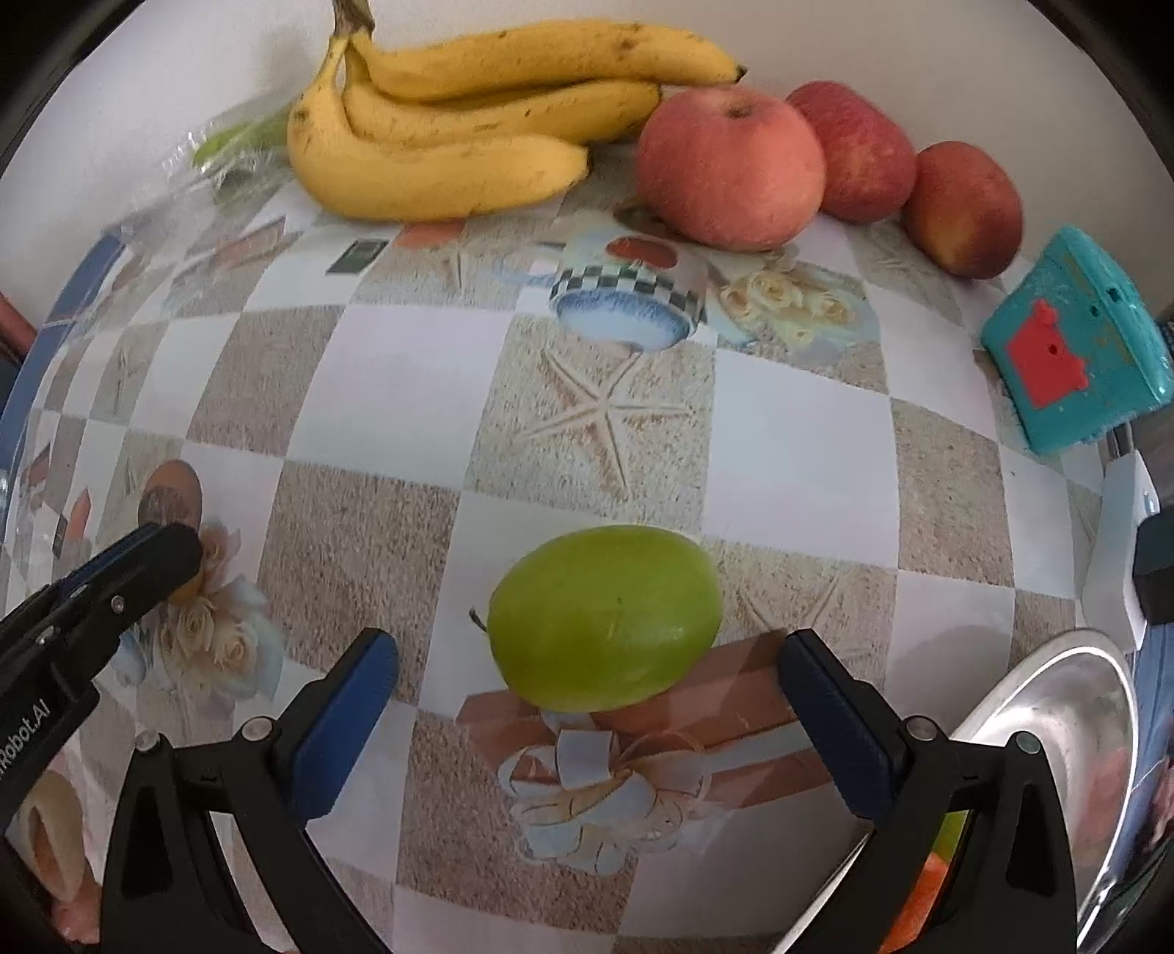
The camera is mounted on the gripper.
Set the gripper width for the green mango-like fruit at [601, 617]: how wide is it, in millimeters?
47 mm
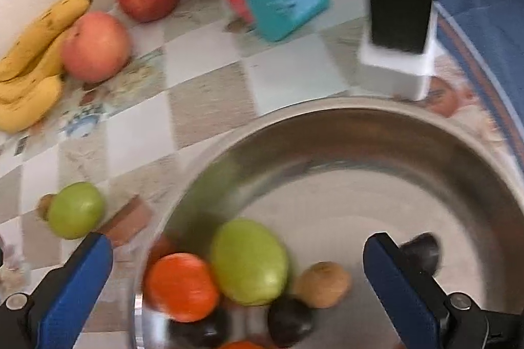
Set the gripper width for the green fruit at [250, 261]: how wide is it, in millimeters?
38 mm
